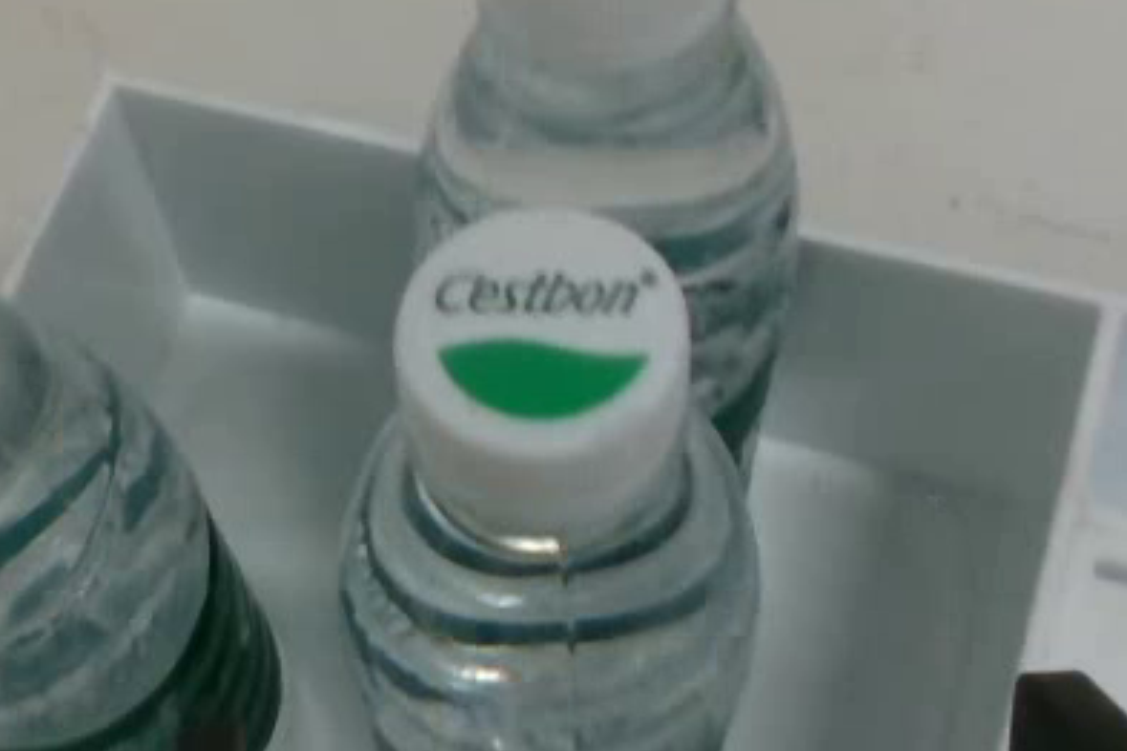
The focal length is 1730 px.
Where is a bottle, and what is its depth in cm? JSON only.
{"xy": [552, 557], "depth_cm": 20.6}
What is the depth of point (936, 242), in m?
0.40
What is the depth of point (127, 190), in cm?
36.4
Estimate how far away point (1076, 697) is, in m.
0.17
